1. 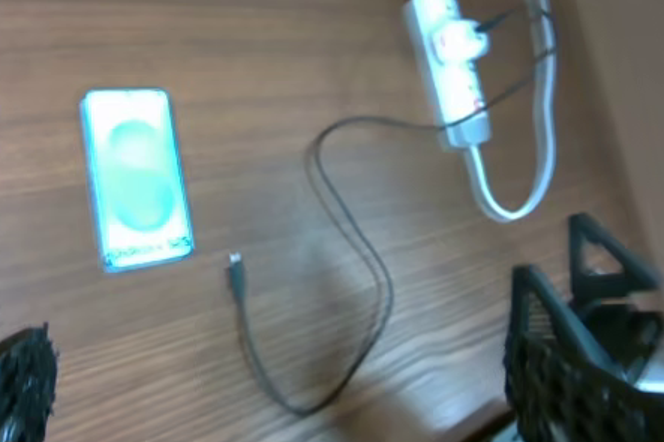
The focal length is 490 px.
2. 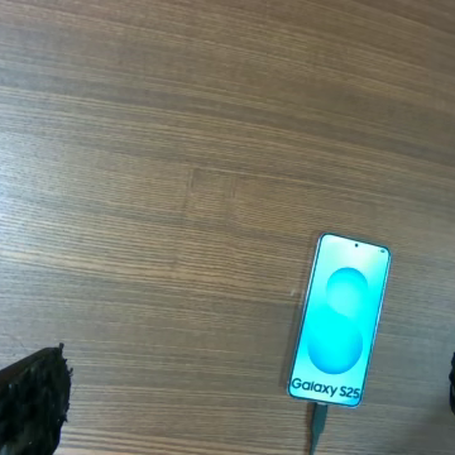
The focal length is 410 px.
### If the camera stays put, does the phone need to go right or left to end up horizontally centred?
Left.

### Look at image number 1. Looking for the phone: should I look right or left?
Left.

